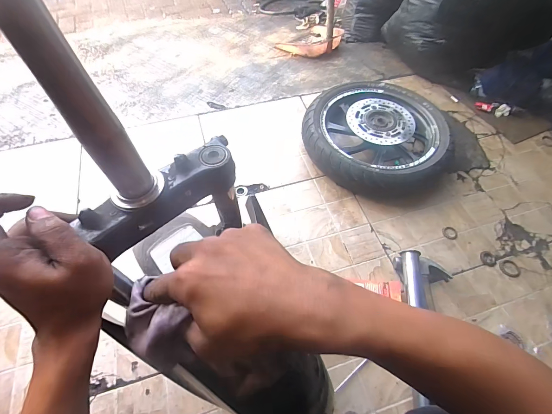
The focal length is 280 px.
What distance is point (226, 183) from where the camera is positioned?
33.6 cm

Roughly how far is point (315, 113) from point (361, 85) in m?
0.27

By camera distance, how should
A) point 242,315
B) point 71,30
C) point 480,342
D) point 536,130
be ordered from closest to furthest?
point 242,315 → point 480,342 → point 536,130 → point 71,30

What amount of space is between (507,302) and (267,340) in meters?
0.82

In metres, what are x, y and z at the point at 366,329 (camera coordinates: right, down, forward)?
(0.060, 0.082, 0.190)

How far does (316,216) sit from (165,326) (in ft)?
2.21

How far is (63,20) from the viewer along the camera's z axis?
1828 mm

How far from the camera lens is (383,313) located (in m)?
0.20

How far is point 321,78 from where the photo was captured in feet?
4.02

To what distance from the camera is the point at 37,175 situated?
35.62 inches

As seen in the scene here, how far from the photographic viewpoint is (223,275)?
0.19 m

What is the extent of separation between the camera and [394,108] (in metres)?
0.96

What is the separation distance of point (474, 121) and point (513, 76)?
0.21 m

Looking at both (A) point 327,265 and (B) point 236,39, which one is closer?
(A) point 327,265

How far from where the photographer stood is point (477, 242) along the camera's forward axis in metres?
0.81

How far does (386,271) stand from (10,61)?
2023 mm

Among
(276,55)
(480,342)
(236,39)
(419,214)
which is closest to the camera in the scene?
(480,342)

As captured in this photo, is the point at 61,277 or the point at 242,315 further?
the point at 61,277

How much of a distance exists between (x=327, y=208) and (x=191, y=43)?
1260 millimetres

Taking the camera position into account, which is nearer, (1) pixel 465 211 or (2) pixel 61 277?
(2) pixel 61 277

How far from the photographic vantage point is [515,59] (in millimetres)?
1036

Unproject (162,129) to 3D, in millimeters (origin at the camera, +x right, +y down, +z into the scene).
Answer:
(-411, -280, 1027)

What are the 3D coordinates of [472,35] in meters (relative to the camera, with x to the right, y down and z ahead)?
(0.723, -0.631, 1.040)
